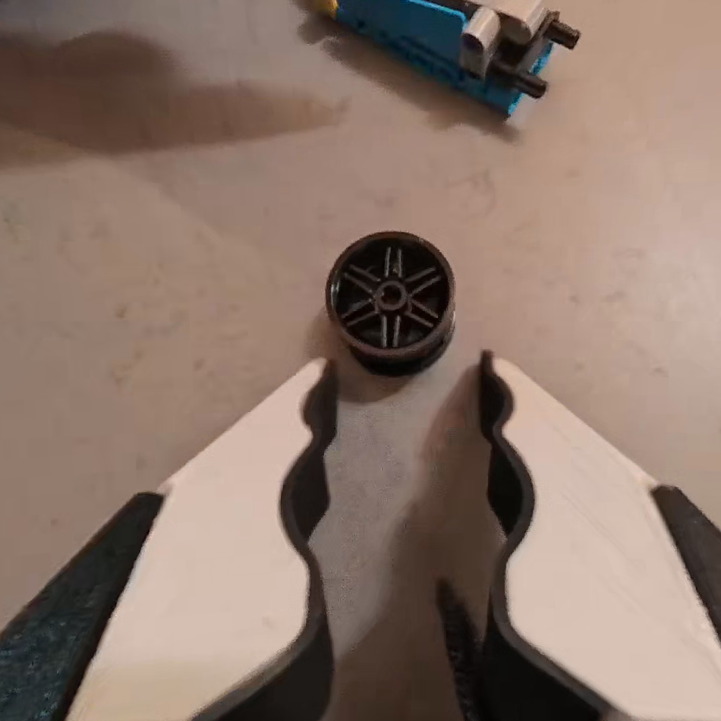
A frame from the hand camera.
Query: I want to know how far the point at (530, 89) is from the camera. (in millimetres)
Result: Approx. 161 mm
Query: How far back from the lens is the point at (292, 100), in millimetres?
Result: Approx. 184 mm
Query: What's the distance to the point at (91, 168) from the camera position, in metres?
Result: Approx. 0.187 m
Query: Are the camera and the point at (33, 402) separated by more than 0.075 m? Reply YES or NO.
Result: YES
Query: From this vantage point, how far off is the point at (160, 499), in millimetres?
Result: Approx. 93 mm
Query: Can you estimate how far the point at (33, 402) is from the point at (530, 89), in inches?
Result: Approx. 6.0 in
